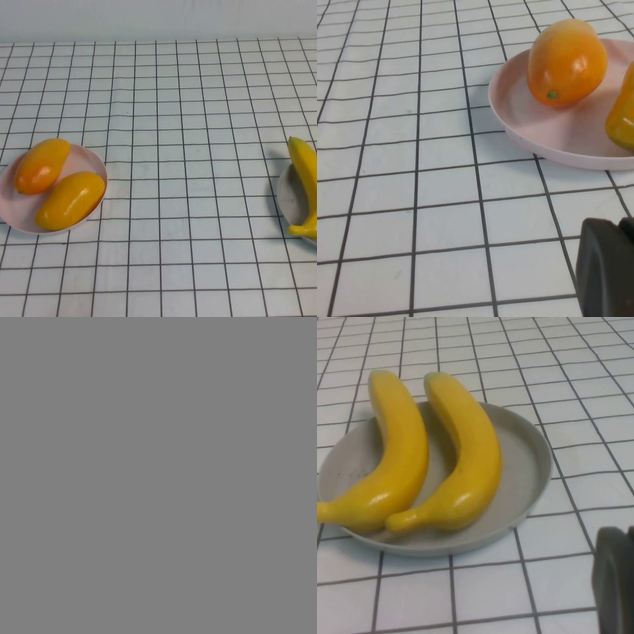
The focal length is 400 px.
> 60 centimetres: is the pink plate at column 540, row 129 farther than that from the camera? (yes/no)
No
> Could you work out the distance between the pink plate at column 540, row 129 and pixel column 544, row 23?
21.6 centimetres
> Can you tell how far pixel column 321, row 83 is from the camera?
44.3 centimetres
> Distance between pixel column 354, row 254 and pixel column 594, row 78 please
22.9 centimetres
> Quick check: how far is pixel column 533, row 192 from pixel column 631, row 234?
19.4 centimetres
